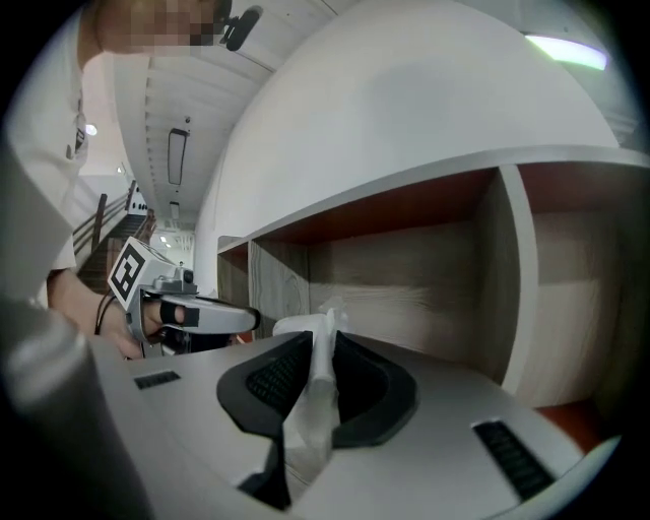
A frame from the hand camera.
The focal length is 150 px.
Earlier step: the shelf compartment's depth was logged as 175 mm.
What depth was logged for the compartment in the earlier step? The logged depth was 175 mm.
How far away does the shelf near (x=406, y=274) sit from the point where this was shot in millimetres? Just the number. 206
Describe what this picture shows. A gripper with black jaws holds a soft white item in front of wood-grain shelving, while a person beside it has a second device with a black-and-white marker at their hand.
Are the camera and point (x=232, y=273) more than 950 millimetres apart? No.
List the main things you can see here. Gripper jaws, white soft item, wooden cubbies, person, handheld device, ceiling lights, staircase
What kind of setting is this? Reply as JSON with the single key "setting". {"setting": "indoor room"}
